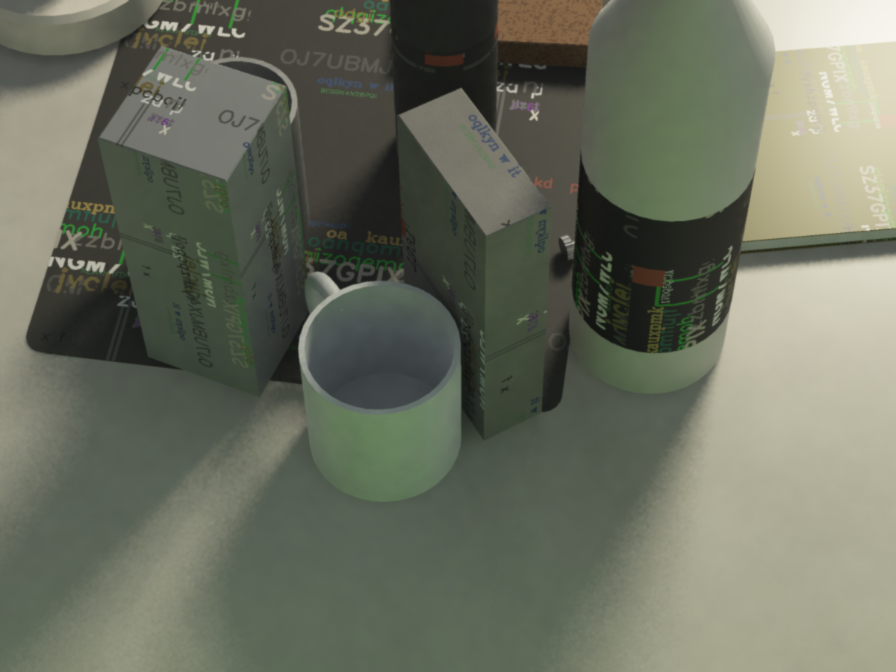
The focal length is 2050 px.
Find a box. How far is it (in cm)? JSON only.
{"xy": [209, 217], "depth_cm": 100.7}
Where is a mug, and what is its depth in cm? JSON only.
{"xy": [379, 370], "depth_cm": 113.3}
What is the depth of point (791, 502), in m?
1.092
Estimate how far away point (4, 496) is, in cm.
109.9
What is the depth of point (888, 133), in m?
1.221
